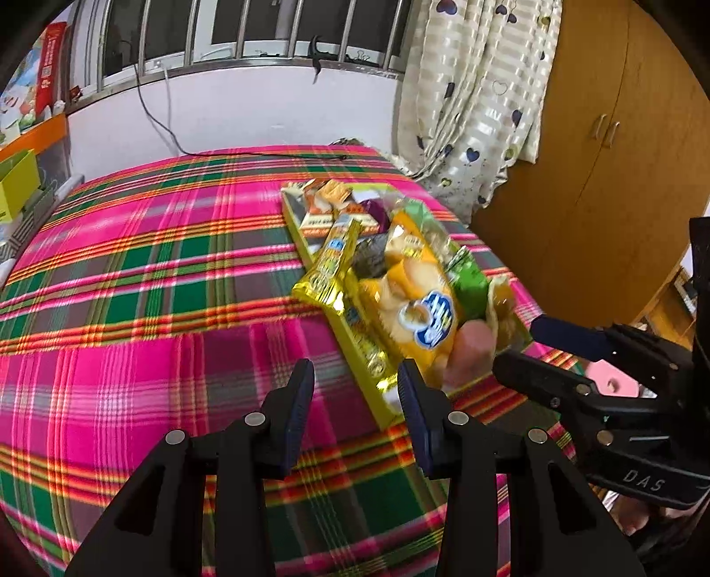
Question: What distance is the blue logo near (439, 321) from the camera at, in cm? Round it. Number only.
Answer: 17

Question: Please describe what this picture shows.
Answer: A black gripper is positioned over a surface covered with a brightly coloured plaid cloth, on which a tray of assorted packets rests near a patterned curtain and a wooden cabinet.

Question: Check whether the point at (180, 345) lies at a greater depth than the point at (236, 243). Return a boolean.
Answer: false

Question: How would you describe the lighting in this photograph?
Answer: Bright and fairly even indoor lighting

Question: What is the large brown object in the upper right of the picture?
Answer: It is a wooden cabinet with two doors and metal handles.

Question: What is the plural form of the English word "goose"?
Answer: The plural form of "goose" is "geese".

